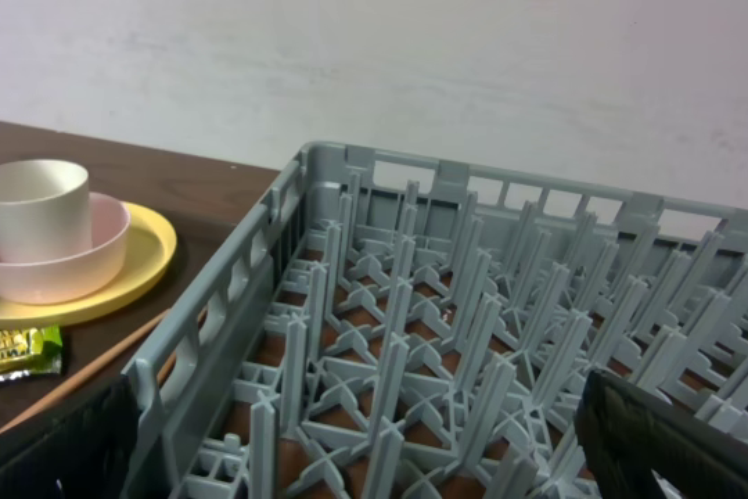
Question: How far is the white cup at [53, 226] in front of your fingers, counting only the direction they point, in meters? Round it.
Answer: 0.22

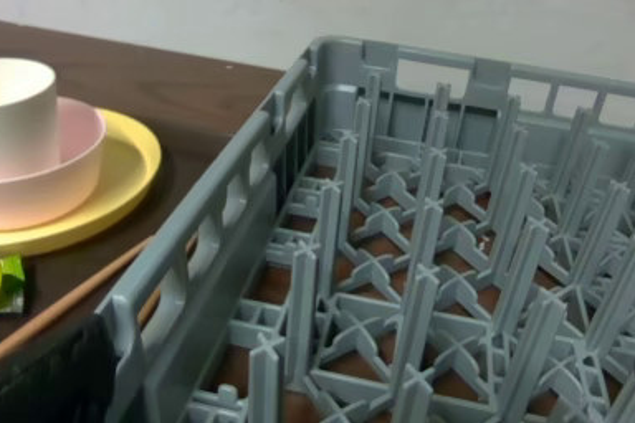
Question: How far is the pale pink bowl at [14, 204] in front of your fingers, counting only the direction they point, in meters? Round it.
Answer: 0.21

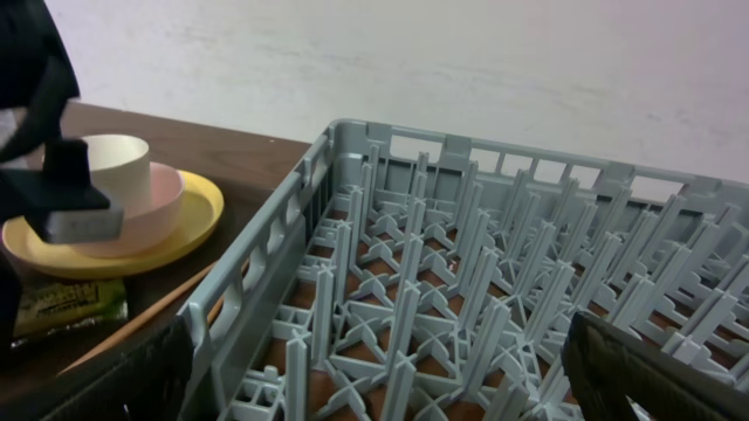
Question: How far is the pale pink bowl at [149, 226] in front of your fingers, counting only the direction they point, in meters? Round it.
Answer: 0.23

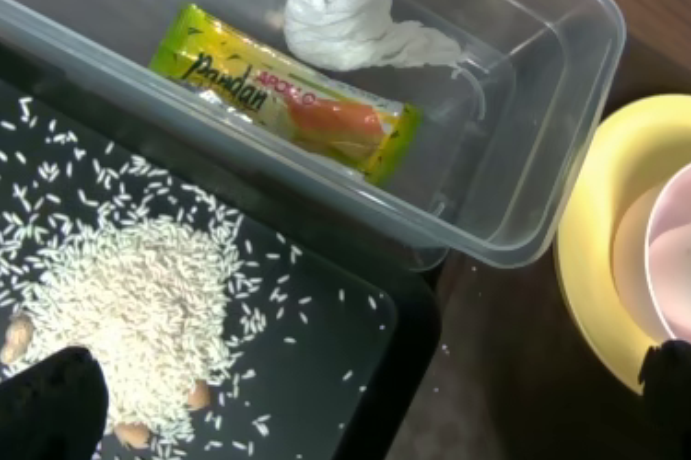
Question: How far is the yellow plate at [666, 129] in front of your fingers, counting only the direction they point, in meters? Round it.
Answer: 0.27

